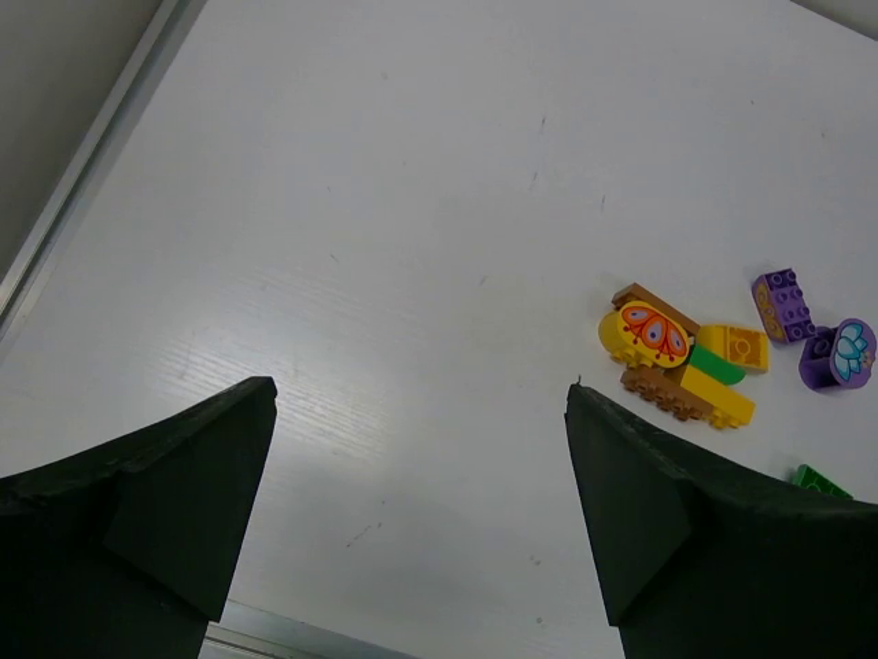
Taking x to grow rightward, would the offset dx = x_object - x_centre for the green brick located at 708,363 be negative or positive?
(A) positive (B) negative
A
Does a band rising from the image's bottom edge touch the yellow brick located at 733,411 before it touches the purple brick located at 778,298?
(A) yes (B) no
A
